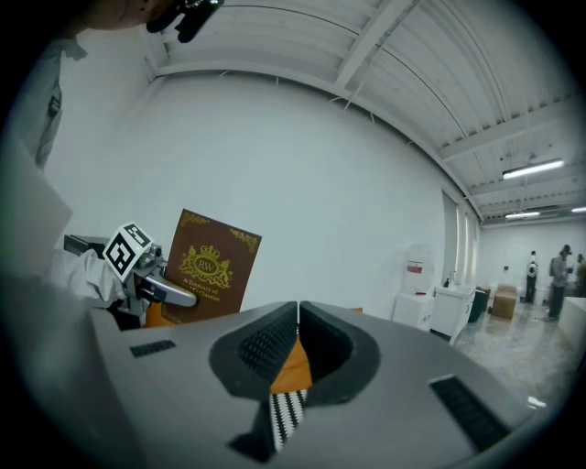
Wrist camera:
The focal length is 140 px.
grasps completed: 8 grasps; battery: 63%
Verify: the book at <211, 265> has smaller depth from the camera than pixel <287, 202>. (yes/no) yes
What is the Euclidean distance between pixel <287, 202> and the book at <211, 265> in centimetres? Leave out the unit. 76.3
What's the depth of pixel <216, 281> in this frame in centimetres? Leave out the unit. 21.6
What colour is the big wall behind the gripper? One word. White
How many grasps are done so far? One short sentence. 8 grasps have been completed so far.
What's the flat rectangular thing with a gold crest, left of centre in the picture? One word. Book
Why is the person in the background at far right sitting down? They aren't, they're standing.
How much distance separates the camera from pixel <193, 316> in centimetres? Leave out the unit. 19.8
